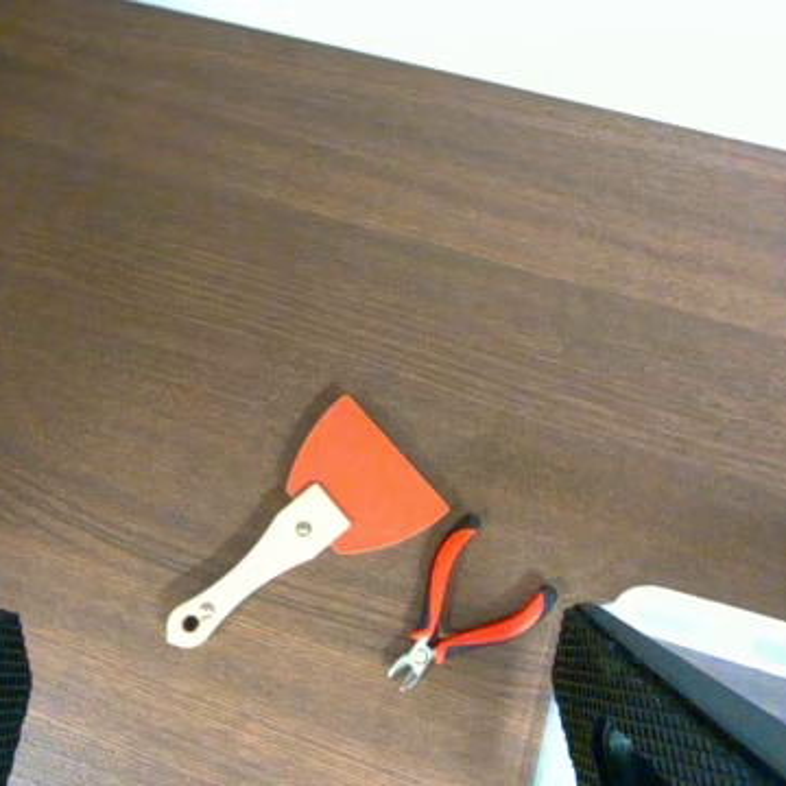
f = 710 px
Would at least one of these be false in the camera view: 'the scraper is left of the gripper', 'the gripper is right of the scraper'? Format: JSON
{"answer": "yes"}
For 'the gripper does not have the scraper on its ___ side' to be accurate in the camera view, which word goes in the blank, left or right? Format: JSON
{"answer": "left"}
